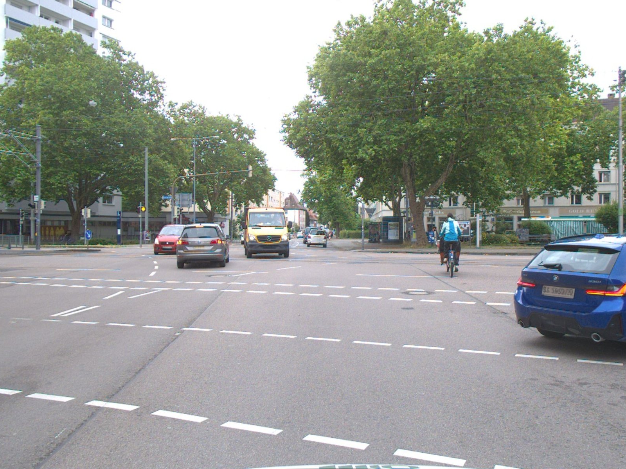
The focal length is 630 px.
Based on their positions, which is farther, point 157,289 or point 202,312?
point 157,289

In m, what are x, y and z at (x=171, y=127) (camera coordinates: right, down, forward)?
(-15.22, -11.02, 68.75)

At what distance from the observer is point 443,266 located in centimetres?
2220

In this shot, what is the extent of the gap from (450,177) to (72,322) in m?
49.3

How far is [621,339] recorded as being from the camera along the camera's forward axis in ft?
23.5

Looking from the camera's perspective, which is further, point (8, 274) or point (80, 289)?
point (8, 274)

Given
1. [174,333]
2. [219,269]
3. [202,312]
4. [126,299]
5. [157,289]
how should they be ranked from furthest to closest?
[219,269], [157,289], [126,299], [202,312], [174,333]

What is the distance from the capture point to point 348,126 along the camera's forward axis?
46.0 m

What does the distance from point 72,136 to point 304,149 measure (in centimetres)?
2592

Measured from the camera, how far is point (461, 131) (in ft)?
149

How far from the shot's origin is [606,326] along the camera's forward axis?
7.21 m

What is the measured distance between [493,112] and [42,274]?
31.6 metres

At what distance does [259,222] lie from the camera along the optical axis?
98.3ft

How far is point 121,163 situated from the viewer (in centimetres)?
6347

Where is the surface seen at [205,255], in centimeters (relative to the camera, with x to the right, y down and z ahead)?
(-382, 73, 2274)

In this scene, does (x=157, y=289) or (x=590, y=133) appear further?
(x=590, y=133)

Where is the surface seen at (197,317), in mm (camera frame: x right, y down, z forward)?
(-1981, 1364, 10948)

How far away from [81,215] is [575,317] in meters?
71.3

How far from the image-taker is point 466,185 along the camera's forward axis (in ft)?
198

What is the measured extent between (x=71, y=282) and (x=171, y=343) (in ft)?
36.6

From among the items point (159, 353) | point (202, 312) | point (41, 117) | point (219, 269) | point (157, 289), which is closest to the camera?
point (159, 353)

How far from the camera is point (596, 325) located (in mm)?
7201

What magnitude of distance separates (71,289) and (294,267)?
8.52 meters
